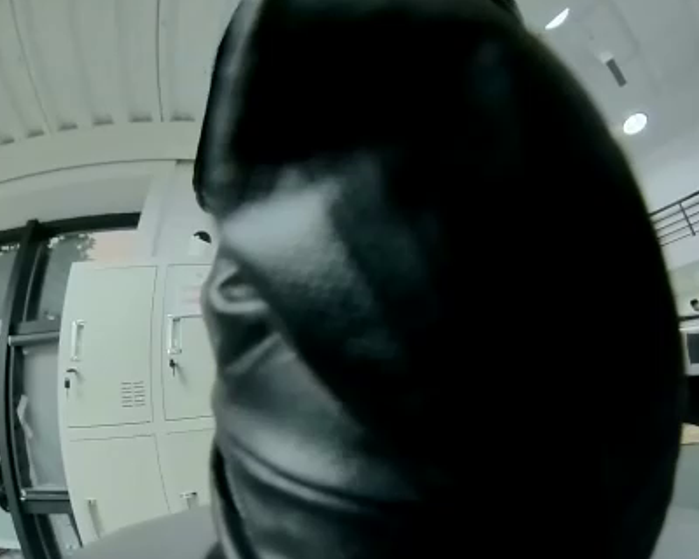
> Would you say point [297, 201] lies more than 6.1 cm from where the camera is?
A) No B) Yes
B)
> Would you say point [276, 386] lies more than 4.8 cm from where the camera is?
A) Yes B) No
A)
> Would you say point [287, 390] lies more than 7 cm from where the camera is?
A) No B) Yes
B)
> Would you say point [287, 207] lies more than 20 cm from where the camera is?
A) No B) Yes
A)
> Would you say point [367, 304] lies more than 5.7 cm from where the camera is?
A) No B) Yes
B)
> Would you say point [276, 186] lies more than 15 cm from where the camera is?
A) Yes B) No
B)
